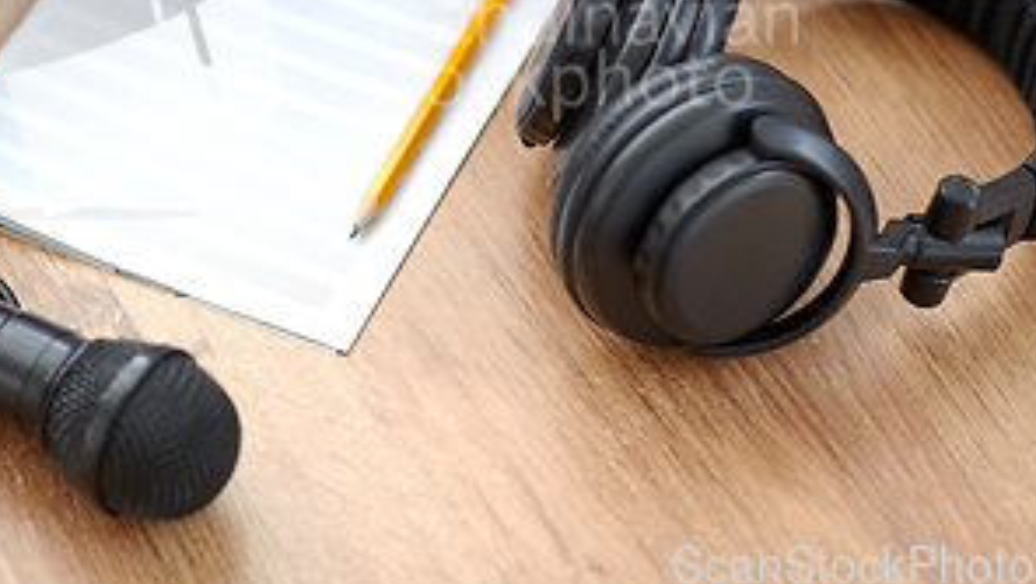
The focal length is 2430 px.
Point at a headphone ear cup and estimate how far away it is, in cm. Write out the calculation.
Pixel: (645, 187)
Edges: (596, 319), (747, 61)
Size in pixels = sqrt((747 - 596)^2 + (319 - 61)^2) = 299 px
Physical size ≈ 9.5 cm
Depth = focal length * physical size / size in pixels = 2430 * 9.5 / 299 = 77.2 cm
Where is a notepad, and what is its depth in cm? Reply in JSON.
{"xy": [253, 64], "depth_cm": 93.5}
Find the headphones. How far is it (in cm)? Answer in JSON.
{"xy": [754, 138], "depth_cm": 76.2}
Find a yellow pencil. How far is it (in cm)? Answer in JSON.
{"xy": [470, 40], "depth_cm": 93.7}
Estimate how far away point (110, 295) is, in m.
0.883
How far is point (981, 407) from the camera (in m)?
0.853
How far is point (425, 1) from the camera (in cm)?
95.9
